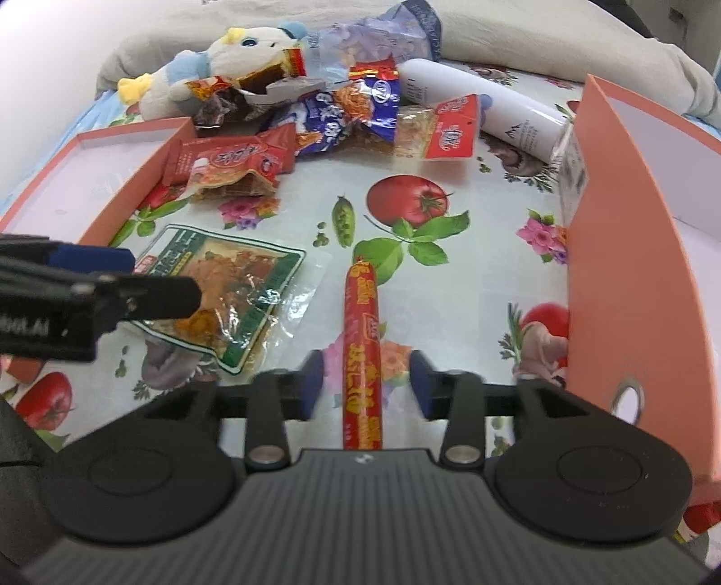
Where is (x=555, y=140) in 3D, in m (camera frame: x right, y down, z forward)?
(0.183, -0.133, 0.266)

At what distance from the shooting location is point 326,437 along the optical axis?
0.167m

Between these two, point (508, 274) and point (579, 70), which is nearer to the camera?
point (508, 274)

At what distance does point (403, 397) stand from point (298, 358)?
0.066 meters

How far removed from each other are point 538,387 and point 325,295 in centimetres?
16.0

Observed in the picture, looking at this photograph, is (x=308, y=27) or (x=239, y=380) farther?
(x=308, y=27)

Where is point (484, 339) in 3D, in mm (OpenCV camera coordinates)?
(74, 38, 196)

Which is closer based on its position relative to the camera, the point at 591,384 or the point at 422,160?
the point at 591,384

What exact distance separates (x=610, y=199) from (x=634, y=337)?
0.095 metres

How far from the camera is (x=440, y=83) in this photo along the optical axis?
318mm

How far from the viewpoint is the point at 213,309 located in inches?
7.89

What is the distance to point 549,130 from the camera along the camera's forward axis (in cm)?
26.5

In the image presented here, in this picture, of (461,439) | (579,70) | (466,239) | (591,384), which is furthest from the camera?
(579,70)

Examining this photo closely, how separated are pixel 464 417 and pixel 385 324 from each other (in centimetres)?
13.8

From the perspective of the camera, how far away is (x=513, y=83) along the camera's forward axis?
0.415m

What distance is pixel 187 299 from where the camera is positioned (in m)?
0.125

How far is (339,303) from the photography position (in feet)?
0.712

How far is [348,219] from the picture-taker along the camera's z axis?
26.1 cm

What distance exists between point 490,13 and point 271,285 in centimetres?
60.2

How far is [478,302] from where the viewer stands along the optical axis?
0.696ft

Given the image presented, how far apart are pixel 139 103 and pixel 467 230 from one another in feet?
1.454

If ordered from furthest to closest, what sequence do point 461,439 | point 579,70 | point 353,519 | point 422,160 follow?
point 579,70, point 422,160, point 461,439, point 353,519

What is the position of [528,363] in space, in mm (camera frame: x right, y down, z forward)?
(100, 52, 184)
